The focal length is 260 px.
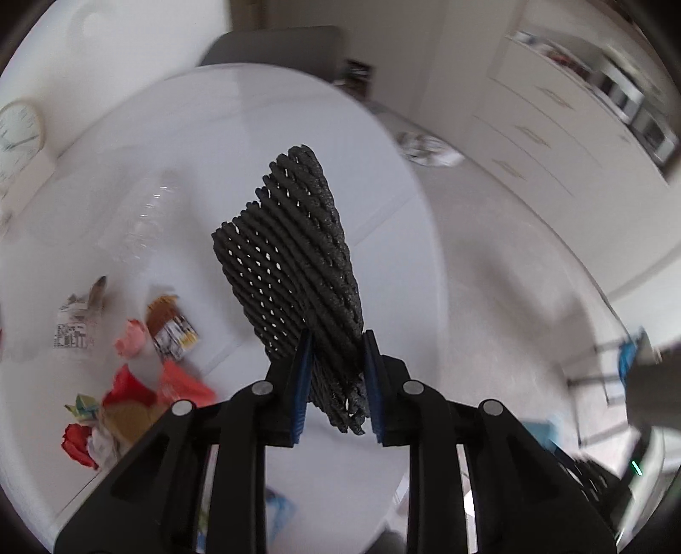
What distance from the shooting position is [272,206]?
0.114 m

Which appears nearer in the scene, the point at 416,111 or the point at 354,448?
the point at 354,448

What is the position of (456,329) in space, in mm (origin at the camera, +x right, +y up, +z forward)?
(499, -213, 996)

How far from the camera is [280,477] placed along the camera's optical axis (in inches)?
6.14

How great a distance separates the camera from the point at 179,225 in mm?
241

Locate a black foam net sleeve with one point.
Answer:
[294, 251]

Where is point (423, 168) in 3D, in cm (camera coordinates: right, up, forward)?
(51.2, 63.9, 138.6)

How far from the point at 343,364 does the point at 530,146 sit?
5.454 feet

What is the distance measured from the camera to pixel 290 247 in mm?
112

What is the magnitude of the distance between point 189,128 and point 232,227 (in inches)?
13.21

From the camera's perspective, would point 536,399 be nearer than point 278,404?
No

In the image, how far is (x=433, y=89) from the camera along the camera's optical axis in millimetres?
1250

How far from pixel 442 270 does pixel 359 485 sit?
0.683 ft

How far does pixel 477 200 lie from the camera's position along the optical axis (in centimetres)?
132.1

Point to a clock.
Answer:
[19, 128]

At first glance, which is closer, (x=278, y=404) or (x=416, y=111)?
(x=278, y=404)

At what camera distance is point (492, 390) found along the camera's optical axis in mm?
890

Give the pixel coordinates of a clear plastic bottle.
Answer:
(140, 217)

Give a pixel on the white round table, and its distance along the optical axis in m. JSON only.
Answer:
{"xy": [238, 128], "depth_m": 0.318}

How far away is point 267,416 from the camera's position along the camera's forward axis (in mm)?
67

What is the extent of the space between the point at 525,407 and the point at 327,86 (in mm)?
1363
